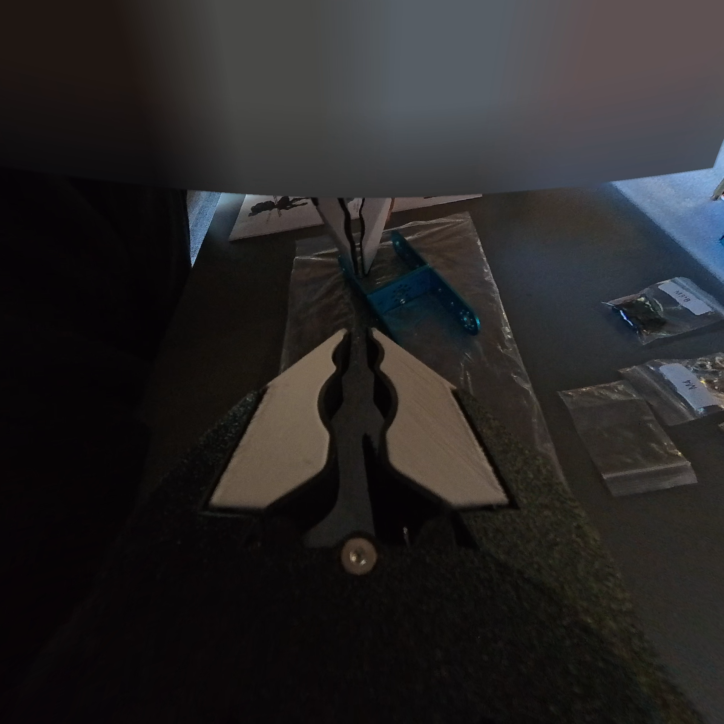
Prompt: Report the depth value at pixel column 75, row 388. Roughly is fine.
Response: 20 centimetres

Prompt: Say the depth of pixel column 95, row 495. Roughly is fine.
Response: 19 centimetres

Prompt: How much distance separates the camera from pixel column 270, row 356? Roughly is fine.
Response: 25 centimetres

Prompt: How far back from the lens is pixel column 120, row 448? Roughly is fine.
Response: 21 centimetres

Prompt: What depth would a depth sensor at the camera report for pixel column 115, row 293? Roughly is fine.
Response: 24 centimetres

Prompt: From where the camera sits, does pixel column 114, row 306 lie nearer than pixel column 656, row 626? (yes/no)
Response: No

